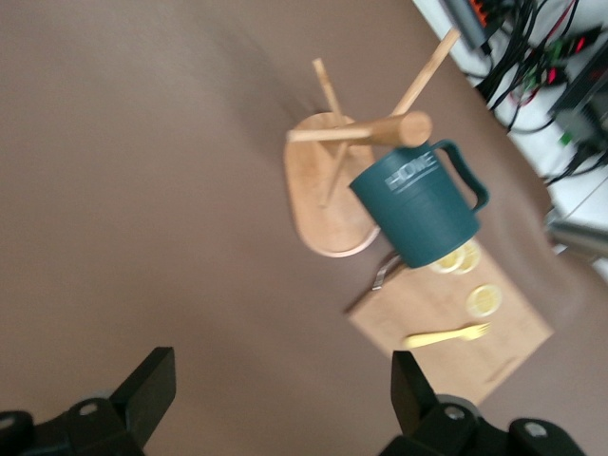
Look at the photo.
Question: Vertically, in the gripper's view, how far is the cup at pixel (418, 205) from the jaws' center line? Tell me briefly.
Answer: Nudge it 0.072 m up.

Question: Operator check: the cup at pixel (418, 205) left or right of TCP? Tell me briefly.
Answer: That's right.

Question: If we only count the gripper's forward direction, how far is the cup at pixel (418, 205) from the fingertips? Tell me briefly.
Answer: 0.112 m forward.

